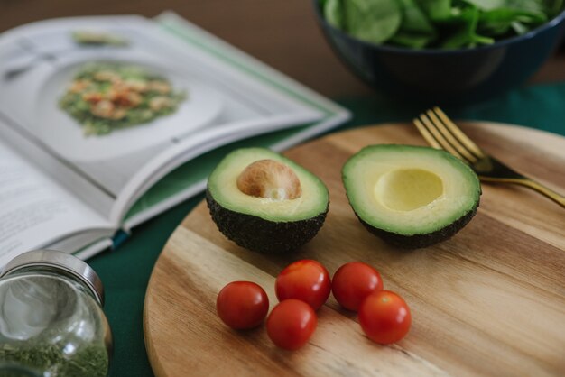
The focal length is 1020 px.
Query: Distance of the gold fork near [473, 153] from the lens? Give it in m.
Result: Approx. 0.675 metres
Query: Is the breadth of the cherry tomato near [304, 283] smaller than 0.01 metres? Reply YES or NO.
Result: NO
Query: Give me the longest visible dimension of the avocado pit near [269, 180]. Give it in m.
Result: Approx. 0.036 metres
